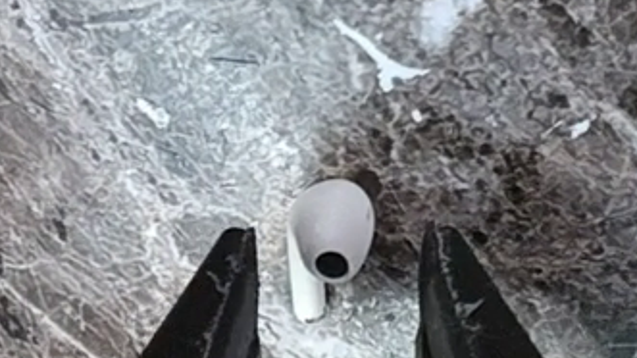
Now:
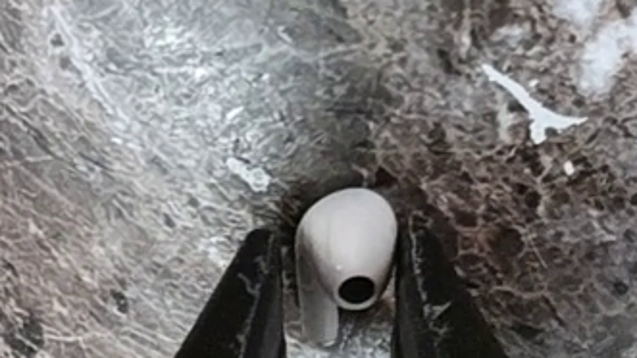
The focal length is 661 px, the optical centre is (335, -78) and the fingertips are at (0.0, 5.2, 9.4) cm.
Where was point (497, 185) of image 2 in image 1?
[353, 129]
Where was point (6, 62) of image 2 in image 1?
out of view
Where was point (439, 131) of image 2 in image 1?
[300, 78]
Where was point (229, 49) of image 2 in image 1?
[138, 7]
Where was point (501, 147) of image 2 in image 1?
[354, 93]
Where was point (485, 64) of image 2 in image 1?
[336, 19]
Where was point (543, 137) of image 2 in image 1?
[391, 86]
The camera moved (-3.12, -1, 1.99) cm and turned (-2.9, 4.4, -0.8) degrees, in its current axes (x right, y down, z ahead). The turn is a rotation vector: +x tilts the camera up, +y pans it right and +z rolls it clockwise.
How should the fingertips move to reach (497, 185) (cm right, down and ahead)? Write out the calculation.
Match in image 1: (353, 129)
Lens distortion: significant, but it mostly cancels in the depth
Without the rotation = (353, 129) rotated by (2.9, -4.4, 0.8) degrees = (300, 93)
Parallax in x = 300 - 497 = -197 px
Pixels from centre = 300 - 335 = -35 px
Depth = (focal length · move right - pixels from centre · move ahead) / parallax = (661 · (-3.12) - (-35) · 1.99) / (-197) = (-2062.32 - (-69.65)) / (-197) = -1992.67 / (-197) = 10.1 cm
Right of the camera ≈ 2.7 cm
Down from the camera ≈ 4.3 cm
Offset = (right, down, depth) - fingertips = (2.7, 4.3, 10.1) - (0.0, 5.2, 9.4) = (2.7, -0.9, 0.7) cm
Between the fingers? maybe
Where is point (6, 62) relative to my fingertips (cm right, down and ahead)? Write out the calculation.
Match in image 1: out of view, so can't triangulate
Estimated depth ≈ 10.6 cm
Right of the camera ≈ -5.9 cm
Down from the camera ≈ 2.5 cm
Offset = (right, down, depth) - fingertips = (-5.9, 2.5, 10.6) - (0.0, 5.2, 9.4) = (-5.9, -2.7, 1.2) cm
Between the fingers? no
